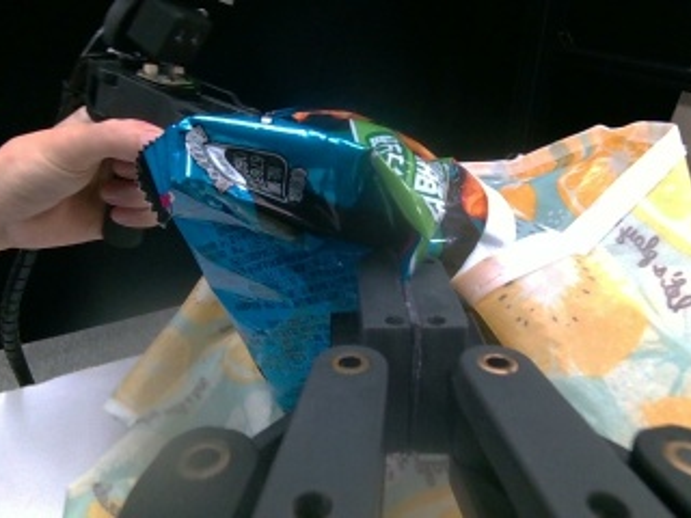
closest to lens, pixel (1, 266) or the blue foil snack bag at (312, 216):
blue foil snack bag at (312, 216)
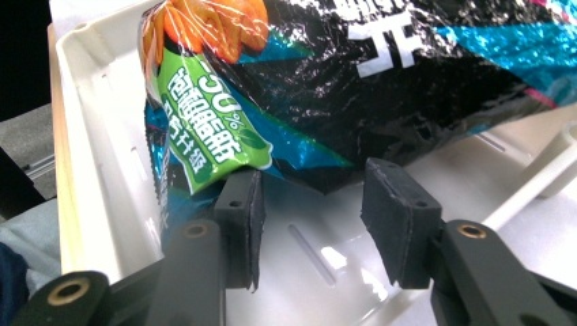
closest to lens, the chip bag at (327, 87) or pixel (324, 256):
chip bag at (327, 87)
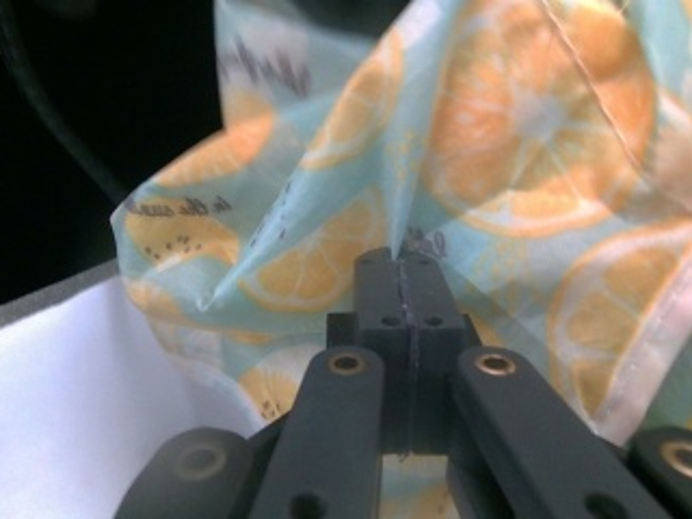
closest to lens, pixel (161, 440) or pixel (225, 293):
pixel (225, 293)
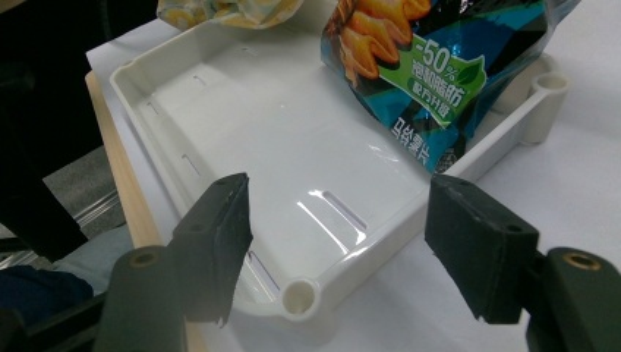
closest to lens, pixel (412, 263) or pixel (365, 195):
pixel (412, 263)
